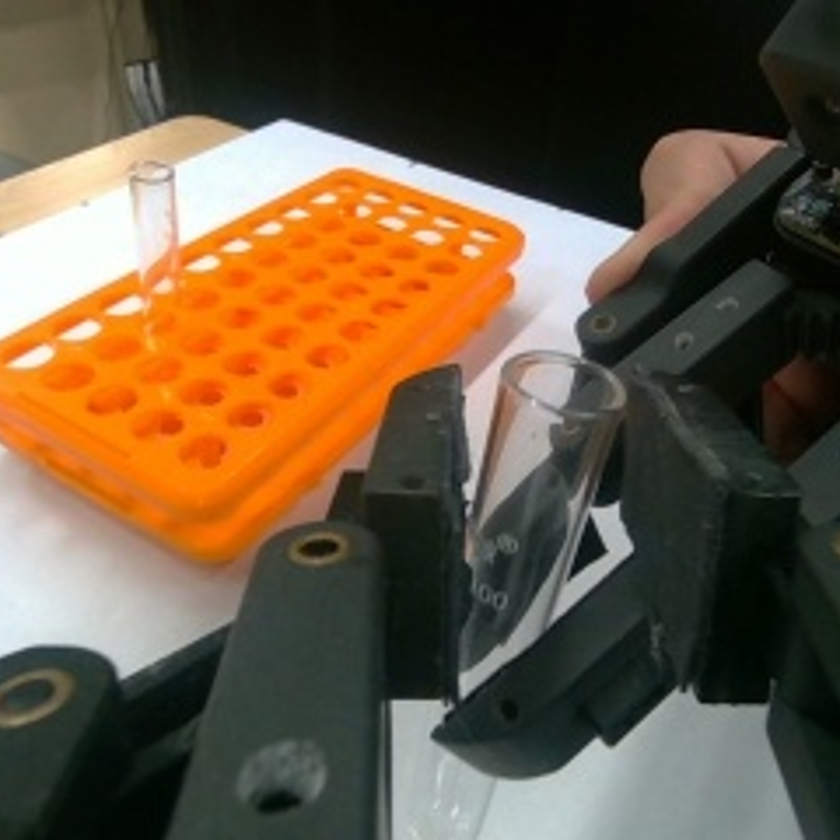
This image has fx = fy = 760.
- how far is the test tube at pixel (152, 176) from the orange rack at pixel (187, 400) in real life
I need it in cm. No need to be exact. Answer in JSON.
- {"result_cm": 8}
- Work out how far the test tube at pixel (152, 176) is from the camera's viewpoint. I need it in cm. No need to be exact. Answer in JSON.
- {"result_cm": 26}
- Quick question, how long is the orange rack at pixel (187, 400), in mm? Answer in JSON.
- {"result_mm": 241}
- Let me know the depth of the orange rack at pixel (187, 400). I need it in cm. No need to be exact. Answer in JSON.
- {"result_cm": 28}
